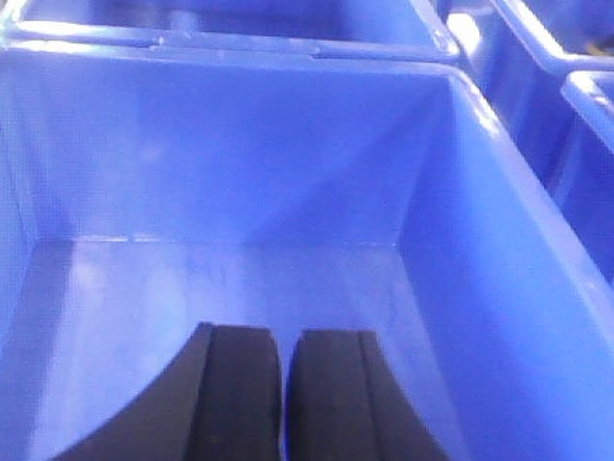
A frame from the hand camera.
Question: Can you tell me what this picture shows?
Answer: A pair of dark gripper fingers is held over an empty-looking blue plastic bin, with more blue bins behind and to the right.

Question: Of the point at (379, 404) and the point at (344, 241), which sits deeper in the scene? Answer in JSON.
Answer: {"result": "point at (344, 241)"}

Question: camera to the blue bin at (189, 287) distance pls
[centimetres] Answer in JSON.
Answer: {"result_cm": 53.0}

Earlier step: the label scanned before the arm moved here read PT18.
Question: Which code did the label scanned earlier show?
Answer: PT18

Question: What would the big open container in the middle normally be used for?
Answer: Storing or sorting items

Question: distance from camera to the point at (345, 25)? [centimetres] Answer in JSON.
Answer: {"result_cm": 84.8}

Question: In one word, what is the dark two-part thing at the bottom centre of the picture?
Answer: Gripper

